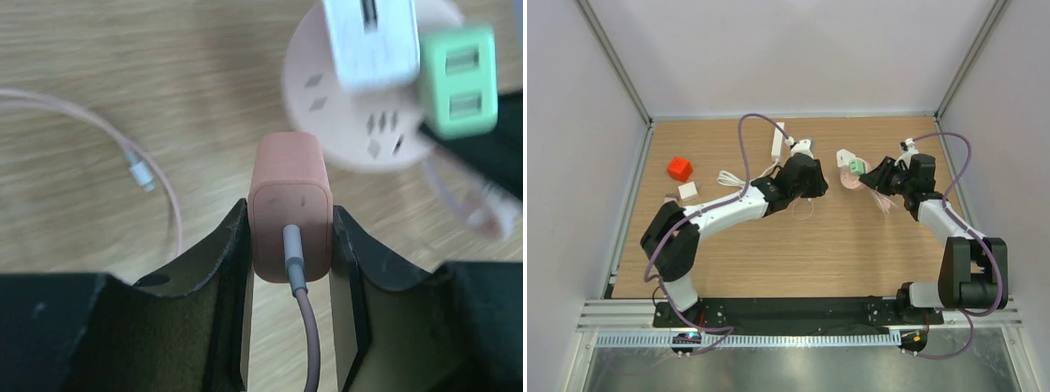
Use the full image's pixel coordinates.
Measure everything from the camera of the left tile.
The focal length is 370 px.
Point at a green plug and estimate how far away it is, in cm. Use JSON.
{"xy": [459, 82], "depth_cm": 14.2}
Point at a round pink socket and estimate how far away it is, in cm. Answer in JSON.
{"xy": [377, 96], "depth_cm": 18.7}
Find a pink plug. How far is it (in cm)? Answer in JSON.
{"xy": [292, 187], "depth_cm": 11.6}
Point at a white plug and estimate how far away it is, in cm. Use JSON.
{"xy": [367, 12], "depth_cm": 13.0}
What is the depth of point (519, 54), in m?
0.485
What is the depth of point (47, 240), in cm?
22.1
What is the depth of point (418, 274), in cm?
7.9
